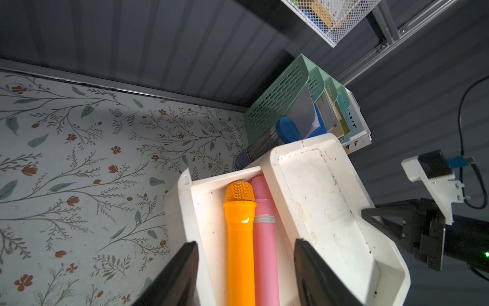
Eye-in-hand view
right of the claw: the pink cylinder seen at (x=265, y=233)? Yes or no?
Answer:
yes
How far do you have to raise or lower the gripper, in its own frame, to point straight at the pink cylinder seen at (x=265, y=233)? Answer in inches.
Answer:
4.8 down
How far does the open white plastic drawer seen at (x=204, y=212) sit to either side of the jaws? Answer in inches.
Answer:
2.3 to the left
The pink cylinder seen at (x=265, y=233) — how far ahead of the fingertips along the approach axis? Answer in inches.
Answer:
4.4
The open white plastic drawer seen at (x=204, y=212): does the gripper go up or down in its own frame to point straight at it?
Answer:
down
